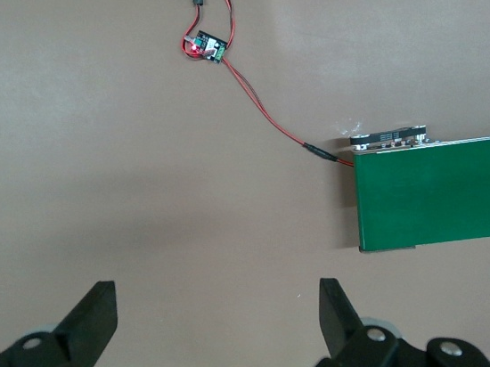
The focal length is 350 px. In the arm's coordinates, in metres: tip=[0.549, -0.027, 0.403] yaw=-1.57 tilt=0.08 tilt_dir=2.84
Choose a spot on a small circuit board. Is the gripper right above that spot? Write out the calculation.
Small circuit board: at (208, 45)
Going straight down, the gripper lands at: (241, 154)
Offset right in the picture ≈ -0.047 m
Offset up in the picture ≈ 0.173 m
Picture right, in the arm's axes = (cos(yaw), sin(yaw)) = (cos(-1.57), sin(-1.57)) = (0.001, -1.000)
Picture up, in the arm's axes = (-sin(yaw), cos(yaw)) = (1.000, 0.001)
Move = offset right × picture right + offset up × picture up = -0.047 × (0.001, -1.000) + 0.173 × (1.000, 0.001) = (0.173, 0.047) m
Goal = tip + move = (0.549, -0.027) + (0.173, 0.047) = (0.722, 0.020) m
Distance to move = √(0.173² + 0.047²) = 0.179 m
Lined up (within 0.02 m)? 0.179 ≥ 0.02, so no
